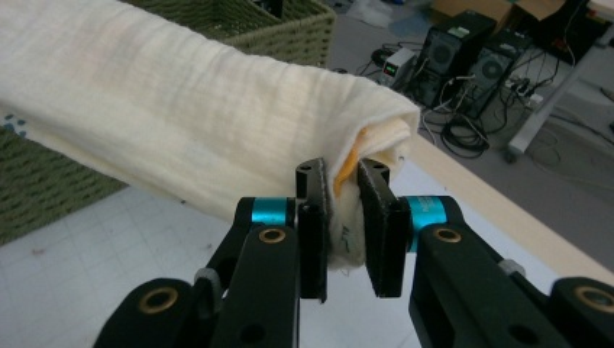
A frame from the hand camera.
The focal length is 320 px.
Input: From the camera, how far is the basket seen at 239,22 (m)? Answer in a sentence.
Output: The basket seen at 239,22 is at a depth of 0.49 m.
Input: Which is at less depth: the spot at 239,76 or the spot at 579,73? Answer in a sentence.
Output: Of the two, the spot at 239,76 and the spot at 579,73, the one nearest the camera is the spot at 239,76.
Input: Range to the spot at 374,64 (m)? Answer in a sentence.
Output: The camera sees the spot at 374,64 at a depth of 1.86 m.
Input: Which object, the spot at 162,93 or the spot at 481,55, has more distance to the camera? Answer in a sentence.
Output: Of the spot at 162,93 and the spot at 481,55, the one farther from the camera is the spot at 481,55.
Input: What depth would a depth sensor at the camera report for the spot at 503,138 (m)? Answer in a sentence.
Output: The distance from the camera to the spot at 503,138 is 1.51 m.
